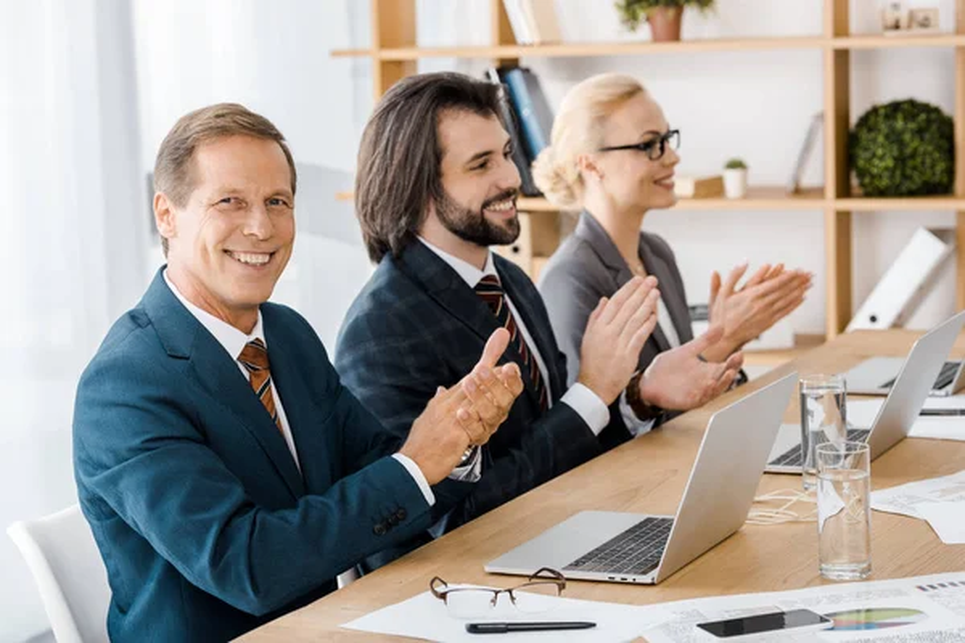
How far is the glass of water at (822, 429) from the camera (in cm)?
224.2
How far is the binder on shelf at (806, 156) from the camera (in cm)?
437.1
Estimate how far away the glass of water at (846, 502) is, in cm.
176.0
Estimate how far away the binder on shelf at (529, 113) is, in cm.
453.5
